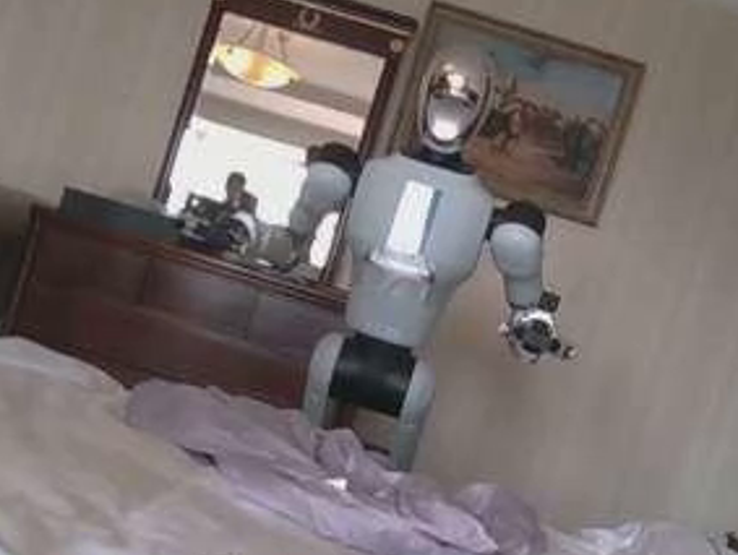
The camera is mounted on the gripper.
distance from the surface at (199, 543) to the surface at (533, 97) is roughly 3.0 m
The surface at (97, 545) sits 0.8 m from the camera.
From the viewpoint of this photo, the surface at (191, 121) is 3.7 m away.
The surface at (155, 415) has a depth from the camera of 1.4 m.
Weighing the surface at (199, 543) against the surface at (585, 261) for camera distance, the nearer is the surface at (199, 543).
The photo places the surface at (663, 412) at a depth of 3.6 m.
